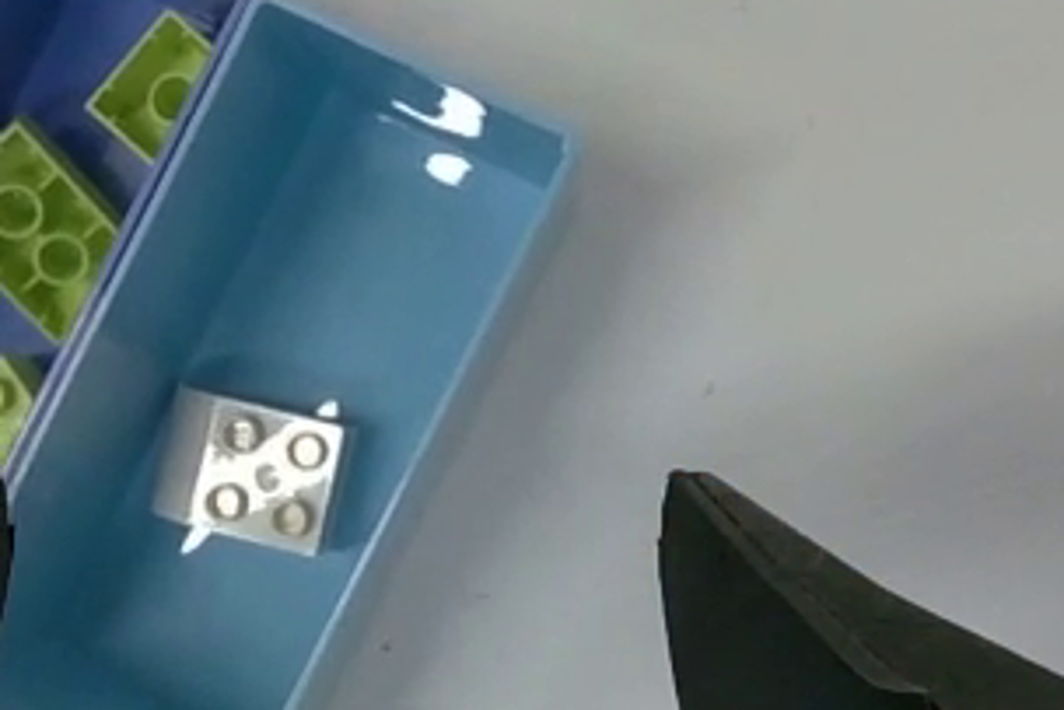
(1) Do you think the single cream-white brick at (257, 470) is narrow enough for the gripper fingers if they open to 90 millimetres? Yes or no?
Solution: yes
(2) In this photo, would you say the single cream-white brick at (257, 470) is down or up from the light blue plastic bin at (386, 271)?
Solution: down
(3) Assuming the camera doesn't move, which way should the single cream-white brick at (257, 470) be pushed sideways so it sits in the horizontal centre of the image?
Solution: right
